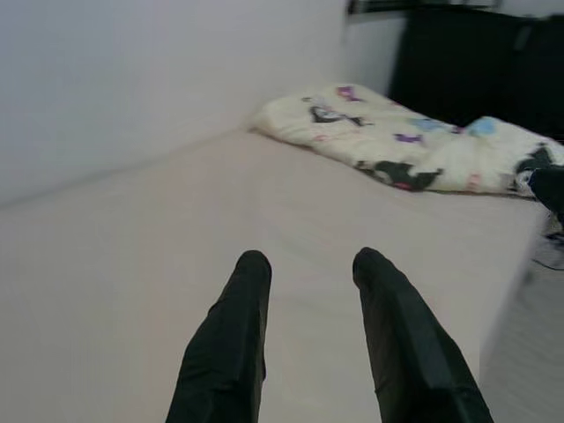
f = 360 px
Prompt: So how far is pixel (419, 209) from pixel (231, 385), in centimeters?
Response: 84.2cm

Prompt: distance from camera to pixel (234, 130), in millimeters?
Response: 1093mm

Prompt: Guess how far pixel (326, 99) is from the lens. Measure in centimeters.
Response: 128.3cm

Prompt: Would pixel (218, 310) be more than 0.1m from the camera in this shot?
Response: no

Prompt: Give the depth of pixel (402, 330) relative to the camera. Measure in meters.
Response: 0.071m

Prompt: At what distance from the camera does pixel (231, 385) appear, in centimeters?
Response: 6.5cm

